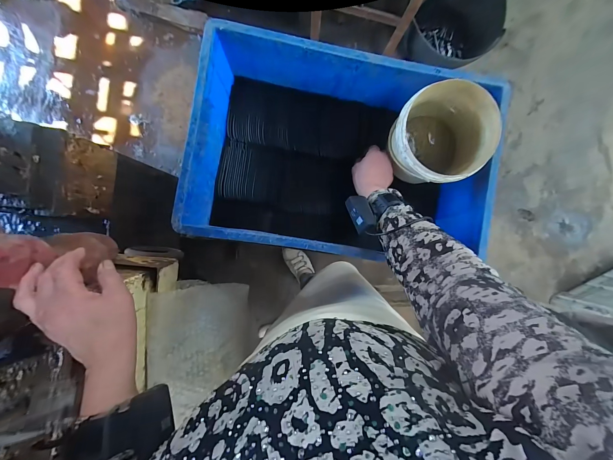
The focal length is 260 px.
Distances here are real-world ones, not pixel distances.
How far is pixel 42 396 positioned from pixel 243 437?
0.505 meters

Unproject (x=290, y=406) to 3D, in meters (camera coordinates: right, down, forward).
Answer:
(-0.010, 0.112, 0.164)

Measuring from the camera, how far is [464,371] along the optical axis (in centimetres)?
18.1

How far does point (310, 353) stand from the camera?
18.6cm

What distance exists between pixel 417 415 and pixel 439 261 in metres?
0.190

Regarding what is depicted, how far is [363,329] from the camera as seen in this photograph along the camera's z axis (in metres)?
0.211

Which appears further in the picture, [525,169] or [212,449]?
[525,169]

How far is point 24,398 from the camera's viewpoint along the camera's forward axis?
1.346 feet

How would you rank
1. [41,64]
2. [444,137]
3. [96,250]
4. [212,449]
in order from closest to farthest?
[212,449]
[96,250]
[444,137]
[41,64]

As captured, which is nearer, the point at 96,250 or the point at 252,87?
the point at 96,250

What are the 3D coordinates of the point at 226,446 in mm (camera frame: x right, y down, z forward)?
(-50, 136, 164)

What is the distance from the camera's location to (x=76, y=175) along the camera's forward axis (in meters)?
0.527

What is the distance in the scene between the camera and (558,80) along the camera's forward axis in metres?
1.263

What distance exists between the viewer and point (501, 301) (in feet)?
0.655

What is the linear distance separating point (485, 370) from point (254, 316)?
1.120 meters

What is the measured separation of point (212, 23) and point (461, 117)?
0.464 metres

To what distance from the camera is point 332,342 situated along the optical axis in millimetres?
191

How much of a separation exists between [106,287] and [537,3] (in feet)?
6.730

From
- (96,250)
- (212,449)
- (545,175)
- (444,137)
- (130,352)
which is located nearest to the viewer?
(212,449)

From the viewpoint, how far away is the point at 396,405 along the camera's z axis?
150 millimetres

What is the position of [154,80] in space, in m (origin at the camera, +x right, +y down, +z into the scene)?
(-0.683, -0.672, 1.170)

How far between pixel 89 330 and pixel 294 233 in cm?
37.4

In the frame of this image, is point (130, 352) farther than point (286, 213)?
No
